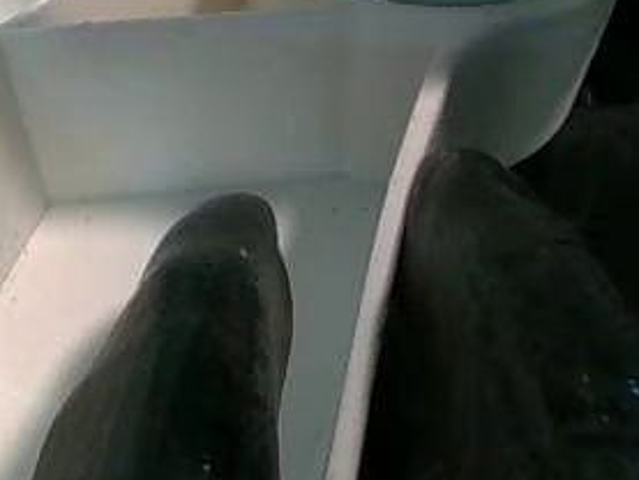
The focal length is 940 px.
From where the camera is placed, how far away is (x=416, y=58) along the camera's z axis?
0.11 m

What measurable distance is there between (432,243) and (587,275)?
17 mm

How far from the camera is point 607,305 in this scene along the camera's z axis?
69mm

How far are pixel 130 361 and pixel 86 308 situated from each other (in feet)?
0.19

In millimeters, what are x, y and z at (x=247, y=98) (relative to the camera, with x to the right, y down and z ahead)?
(-9, -19, 122)

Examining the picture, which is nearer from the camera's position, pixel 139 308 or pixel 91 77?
pixel 139 308

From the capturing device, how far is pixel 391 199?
0.309 feet

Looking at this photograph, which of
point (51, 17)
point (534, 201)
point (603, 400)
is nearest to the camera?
point (603, 400)

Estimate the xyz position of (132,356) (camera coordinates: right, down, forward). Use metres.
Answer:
(-0.013, 0.008, 0.069)

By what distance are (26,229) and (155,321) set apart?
0.226 ft

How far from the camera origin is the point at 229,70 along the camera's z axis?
0.392 ft

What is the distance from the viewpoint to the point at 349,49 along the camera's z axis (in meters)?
0.12

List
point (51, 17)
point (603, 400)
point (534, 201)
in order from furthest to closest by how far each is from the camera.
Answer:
point (51, 17)
point (534, 201)
point (603, 400)

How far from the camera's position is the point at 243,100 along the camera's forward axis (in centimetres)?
12.2

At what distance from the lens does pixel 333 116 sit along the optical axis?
0.404 ft

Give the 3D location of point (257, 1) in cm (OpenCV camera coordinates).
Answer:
(-0.8, -3.3, 12.6)

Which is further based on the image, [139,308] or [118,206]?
[118,206]

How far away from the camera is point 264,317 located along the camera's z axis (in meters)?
0.08

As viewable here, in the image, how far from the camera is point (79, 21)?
0.390 feet

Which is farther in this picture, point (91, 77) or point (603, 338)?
point (91, 77)

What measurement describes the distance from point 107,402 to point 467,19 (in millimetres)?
63
